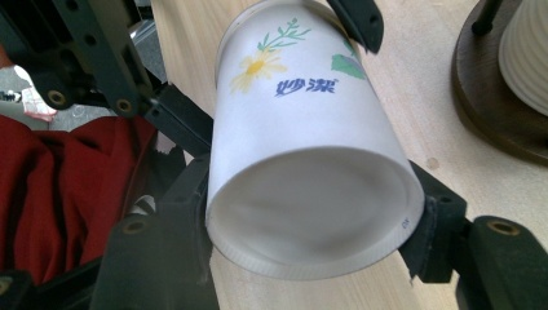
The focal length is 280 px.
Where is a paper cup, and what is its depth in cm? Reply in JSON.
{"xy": [317, 196], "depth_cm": 6.3}
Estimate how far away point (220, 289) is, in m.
0.186
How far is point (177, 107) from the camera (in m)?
0.113
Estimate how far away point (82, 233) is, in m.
0.266
